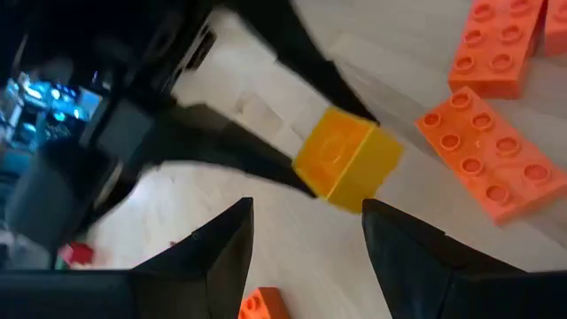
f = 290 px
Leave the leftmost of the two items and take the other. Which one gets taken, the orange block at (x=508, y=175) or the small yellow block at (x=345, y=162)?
The orange block.

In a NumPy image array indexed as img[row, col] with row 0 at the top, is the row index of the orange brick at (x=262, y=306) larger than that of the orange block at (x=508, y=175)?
Yes.

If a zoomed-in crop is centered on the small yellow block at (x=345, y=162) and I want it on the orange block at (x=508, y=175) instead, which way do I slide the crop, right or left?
Right.

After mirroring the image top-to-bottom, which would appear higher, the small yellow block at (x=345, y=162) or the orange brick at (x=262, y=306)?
The orange brick.

